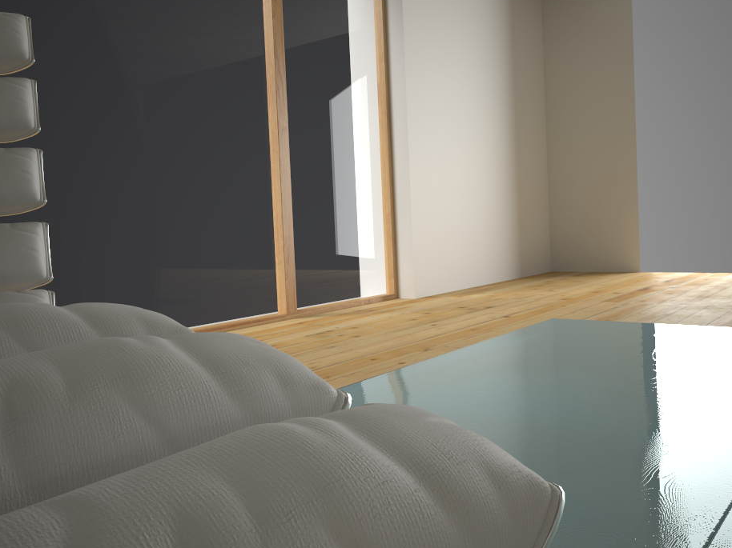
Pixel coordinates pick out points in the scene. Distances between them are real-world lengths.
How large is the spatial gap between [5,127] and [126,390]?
122 cm

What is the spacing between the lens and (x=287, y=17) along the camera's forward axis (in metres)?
3.73

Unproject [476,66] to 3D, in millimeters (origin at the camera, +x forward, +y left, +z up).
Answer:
(5051, -789, 1487)

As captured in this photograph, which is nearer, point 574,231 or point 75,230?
point 75,230

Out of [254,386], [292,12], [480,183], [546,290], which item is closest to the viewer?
[254,386]

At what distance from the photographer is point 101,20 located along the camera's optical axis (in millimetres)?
2864

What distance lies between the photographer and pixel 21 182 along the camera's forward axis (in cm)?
136

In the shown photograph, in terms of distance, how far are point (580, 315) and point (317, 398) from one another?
3135 millimetres

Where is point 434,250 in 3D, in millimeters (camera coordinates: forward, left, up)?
(4624, -445, 157)

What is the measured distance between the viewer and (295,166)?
12.4 ft

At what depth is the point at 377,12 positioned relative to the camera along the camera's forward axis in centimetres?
437

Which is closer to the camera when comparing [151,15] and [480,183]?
[151,15]

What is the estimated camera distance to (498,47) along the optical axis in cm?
533

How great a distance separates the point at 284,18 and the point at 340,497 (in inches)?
147

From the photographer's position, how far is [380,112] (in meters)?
4.40

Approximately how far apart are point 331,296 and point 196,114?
131 cm

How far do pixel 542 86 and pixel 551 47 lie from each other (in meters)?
0.33

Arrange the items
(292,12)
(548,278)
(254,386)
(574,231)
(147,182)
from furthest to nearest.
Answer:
1. (574,231)
2. (548,278)
3. (292,12)
4. (147,182)
5. (254,386)

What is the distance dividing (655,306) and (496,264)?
1790 millimetres

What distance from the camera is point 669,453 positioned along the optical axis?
4.73 ft

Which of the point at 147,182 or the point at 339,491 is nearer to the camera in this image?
the point at 339,491

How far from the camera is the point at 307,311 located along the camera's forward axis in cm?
385

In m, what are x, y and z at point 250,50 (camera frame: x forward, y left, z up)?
(3.52, 0.58, 1.13)
